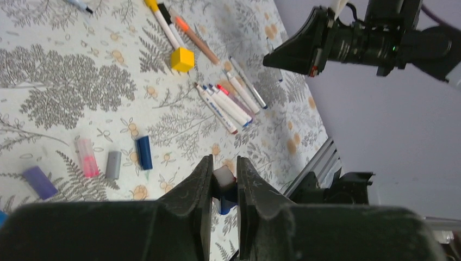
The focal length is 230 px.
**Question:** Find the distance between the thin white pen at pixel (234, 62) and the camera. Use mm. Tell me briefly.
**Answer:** The z-distance from the camera to the thin white pen at pixel (234, 62) is 465 mm.

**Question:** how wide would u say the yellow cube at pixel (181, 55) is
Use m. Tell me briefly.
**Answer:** To fit around the yellow cube at pixel (181, 55), the fingers should spread 0.034 m.

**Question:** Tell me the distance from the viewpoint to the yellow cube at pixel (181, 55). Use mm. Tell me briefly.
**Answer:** The range from the camera to the yellow cube at pixel (181, 55) is 341 mm.

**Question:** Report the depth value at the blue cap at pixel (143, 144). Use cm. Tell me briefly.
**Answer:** The range from the camera to the blue cap at pixel (143, 144) is 28.3 cm.

